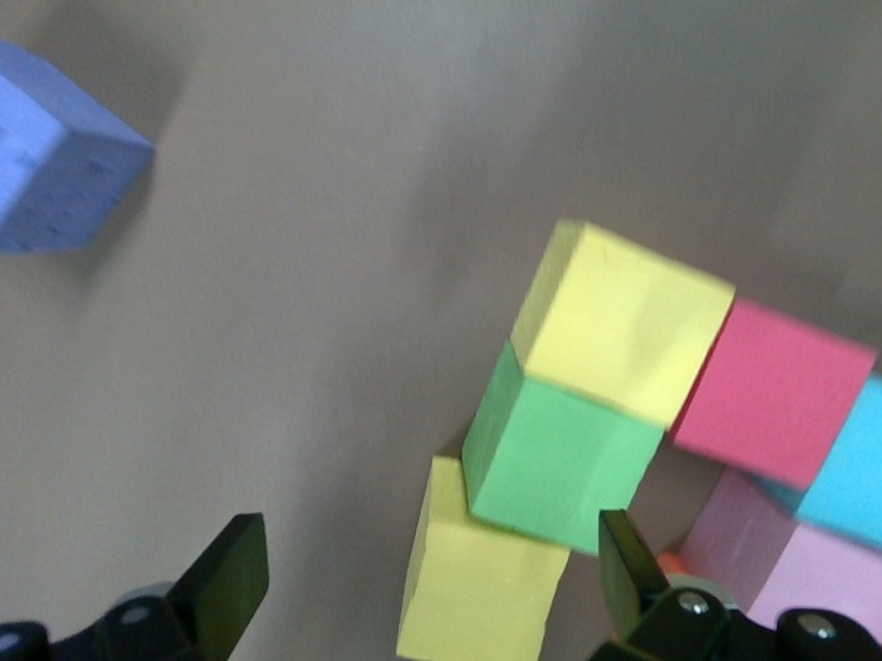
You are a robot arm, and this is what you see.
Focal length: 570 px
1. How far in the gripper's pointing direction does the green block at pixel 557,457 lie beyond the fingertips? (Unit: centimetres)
5.3cm along the approach axis.
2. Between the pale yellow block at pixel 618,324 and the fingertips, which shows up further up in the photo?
The pale yellow block at pixel 618,324 is further up in the photo.
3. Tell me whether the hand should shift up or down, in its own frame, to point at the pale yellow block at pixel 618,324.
You'd move up.
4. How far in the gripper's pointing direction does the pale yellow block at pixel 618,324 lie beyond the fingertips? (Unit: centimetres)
4.9cm along the approach axis.
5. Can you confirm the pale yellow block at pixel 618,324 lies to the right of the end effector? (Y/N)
Y
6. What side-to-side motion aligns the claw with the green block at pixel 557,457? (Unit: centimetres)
4.5cm to the right.
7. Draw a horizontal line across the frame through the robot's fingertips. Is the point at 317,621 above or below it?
The point at 317,621 appears below the robot's fingertips in the frame.
